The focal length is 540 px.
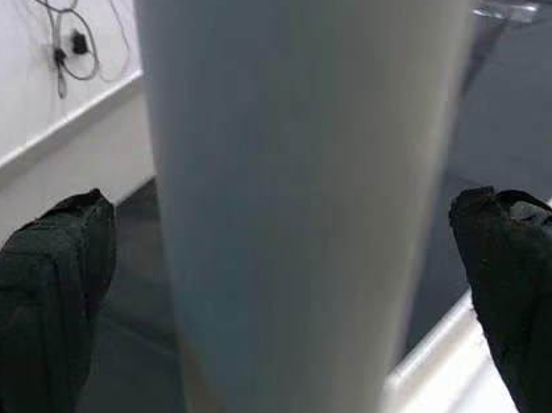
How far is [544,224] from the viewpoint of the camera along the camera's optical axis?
84 mm

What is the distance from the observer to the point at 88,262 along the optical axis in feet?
0.28

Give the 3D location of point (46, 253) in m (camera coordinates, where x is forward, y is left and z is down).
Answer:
(0.076, 0.033, 0.007)

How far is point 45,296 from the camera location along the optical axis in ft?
0.23

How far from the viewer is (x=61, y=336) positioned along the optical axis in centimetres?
7.5

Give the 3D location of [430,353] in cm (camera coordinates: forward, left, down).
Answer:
(25.4, -6.9, 6.6)

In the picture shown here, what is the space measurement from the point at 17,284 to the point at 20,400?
0.046 feet

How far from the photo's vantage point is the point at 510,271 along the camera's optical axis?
83 millimetres

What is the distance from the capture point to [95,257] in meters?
0.09

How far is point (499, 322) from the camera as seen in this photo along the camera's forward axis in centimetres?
8.6

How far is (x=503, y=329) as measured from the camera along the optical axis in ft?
0.28

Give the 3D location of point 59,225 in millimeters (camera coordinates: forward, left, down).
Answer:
(86, 35, 3)

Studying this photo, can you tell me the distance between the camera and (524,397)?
8.1 centimetres
